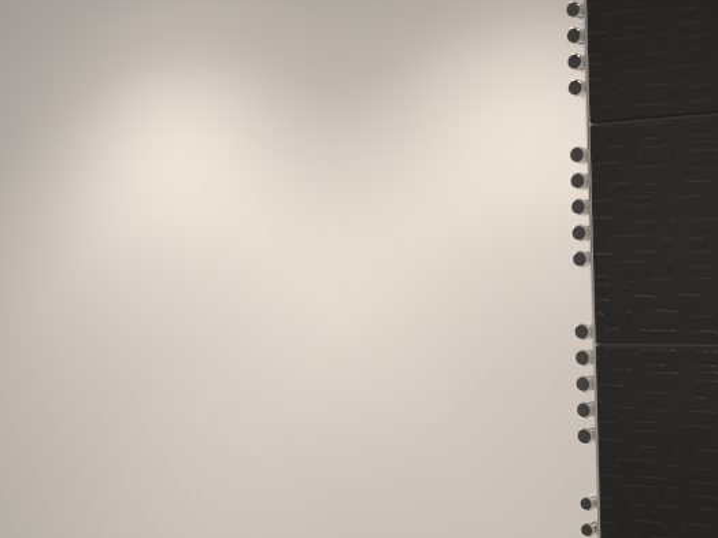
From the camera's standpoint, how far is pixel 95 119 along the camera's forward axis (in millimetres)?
3664

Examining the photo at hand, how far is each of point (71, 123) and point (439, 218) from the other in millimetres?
1298

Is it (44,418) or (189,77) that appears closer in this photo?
(189,77)

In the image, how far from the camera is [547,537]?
2863 mm

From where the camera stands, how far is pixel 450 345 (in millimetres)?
3005

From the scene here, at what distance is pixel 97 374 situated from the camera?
145 inches

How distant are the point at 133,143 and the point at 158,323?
53 centimetres

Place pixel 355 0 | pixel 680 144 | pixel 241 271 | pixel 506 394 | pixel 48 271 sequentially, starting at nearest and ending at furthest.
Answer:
pixel 680 144
pixel 506 394
pixel 355 0
pixel 241 271
pixel 48 271

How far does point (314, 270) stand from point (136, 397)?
0.73 m

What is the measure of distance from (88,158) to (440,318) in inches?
50.4

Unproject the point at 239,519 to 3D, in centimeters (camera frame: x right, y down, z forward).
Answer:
(-33, 69, 338)

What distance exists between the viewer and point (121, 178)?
11.8 ft

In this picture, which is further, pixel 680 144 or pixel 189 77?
pixel 189 77

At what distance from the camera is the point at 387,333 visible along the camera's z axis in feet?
10.2

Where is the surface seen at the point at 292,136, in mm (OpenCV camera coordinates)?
(-175, -354, 3265)

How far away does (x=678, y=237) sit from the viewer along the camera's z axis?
4.77 feet

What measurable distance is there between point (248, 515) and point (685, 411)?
2.09m

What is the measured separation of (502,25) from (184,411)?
4.64 ft

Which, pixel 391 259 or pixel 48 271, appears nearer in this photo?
pixel 391 259

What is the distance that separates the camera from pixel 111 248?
3.63m

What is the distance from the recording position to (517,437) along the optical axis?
114 inches

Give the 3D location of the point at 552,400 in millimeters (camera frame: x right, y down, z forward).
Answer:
(459, 312, 2850)

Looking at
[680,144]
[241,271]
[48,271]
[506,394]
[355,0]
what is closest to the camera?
[680,144]
